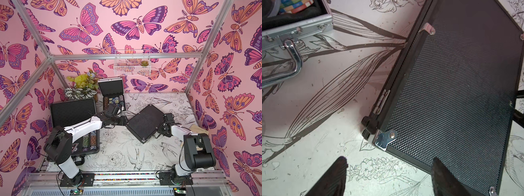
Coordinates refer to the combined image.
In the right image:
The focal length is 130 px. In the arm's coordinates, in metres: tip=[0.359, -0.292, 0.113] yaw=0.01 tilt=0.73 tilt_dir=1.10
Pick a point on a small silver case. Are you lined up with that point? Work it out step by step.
Small silver case: at (266, 32)
Going straight down, the gripper lands at: (362, 139)
Gap right in the image ≈ -0.104 m
Gap up in the image ≈ 0.107 m
Image right, in the arm's axes = (cos(yaw), sin(yaw)) = (cos(0.01), sin(0.01)) = (1.000, 0.010)
Image up, in the arm's axes = (-sin(yaw), cos(yaw)) = (-0.010, 1.000)
Move = gap right × image right + gap up × image up = -0.104 × (1.000, 0.010) + 0.107 × (-0.010, 1.000) = (-0.105, 0.106) m
Target = tip + move = (0.359, -0.292) + (-0.105, 0.106) = (0.254, -0.186) m
Distance to move = √((-0.105)² + 0.106²) = 0.149 m
Lined up (within 0.02 m)? 0.149 ≥ 0.02, so no
